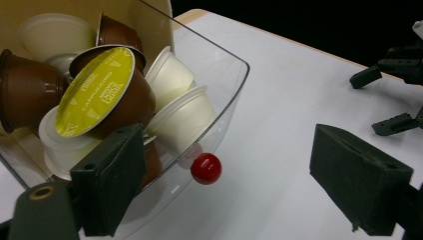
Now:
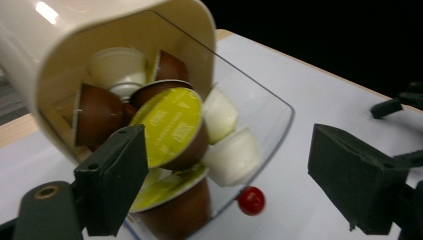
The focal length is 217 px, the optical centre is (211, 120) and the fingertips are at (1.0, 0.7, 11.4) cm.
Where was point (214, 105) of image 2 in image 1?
[164, 68]
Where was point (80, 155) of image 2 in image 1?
[21, 140]
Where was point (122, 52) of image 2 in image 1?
[58, 19]
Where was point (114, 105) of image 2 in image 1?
[50, 80]
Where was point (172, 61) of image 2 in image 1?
[118, 28]
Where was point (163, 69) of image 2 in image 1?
[107, 36]
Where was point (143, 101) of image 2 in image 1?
[79, 69]
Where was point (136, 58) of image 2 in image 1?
[78, 27]
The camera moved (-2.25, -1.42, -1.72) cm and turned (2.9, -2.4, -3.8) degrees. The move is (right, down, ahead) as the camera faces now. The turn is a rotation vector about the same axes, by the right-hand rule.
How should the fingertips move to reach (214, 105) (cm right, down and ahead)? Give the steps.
In image 1: (164, 68)
Lens distortion: small
Without the rotation = (164, 68) rotated by (-2.9, 2.4, 3.8) degrees = (177, 77)
Shift in x = 177 - 214 = -37 px
Pixels from centre = 177 - 211 = -34 px
Depth = (focal length * move right - pixels from centre * move ahead) / shift = (217 * (-2.25) - (-34) * (-1.72)) / (-37) = (-488.25 - 58.48) / (-37) = -546.73 / (-37) = 14.8 cm
Right of the camera = (x - centre x) * depth / focal length = (214 - 211) * 14.8 / 217 = 0.2 cm
Down from the camera = (y - centre y) * depth / focal length = (105 - 120) * 14.8 / 217 = -1.0 cm
From the fingertips = (right, down, depth) - fingertips = (0.2, -1.0, 14.8) - (1.0, 0.7, 11.4) = (-0.8, -1.7, 3.4) cm
Between the fingers? no
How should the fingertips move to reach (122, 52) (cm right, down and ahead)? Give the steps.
In image 1: (58, 19)
Lens distortion: small
Without the rotation = (58, 19) rotated by (-2.9, 2.4, 3.8) degrees = (81, 26)
Shift in x = 81 - 122 = -41 px
Pixels from centre = 81 - 211 = -130 px
Depth = (focal length * move right - pixels from centre * move ahead) / shift = (217 * (-2.25) - (-130) * (-1.72)) / (-41) = (-488.25 - 223.6) / (-41) = -711.85 / (-41) = 17.4 cm
Right of the camera = (x - centre x) * depth / focal length = (122 - 211) * 17.4 / 217 = -7.1 cm
Down from the camera = (y - centre y) * depth / focal length = (52 - 120) * 17.4 / 217 = -5.5 cm
From the fingertips = (right, down, depth) - fingertips = (-7.1, -5.5, 17.4) - (1.0, 0.7, 11.4) = (-8.1, -6.2, 6.0) cm
Between the fingers? no
